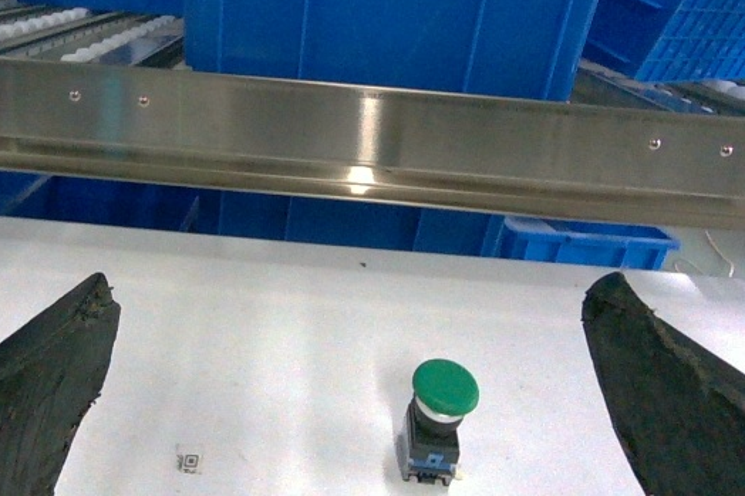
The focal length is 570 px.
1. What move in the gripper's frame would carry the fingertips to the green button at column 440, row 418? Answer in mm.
right: 66 mm / down: 210 mm / forward: 128 mm
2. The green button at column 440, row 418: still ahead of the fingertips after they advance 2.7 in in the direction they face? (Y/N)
Y
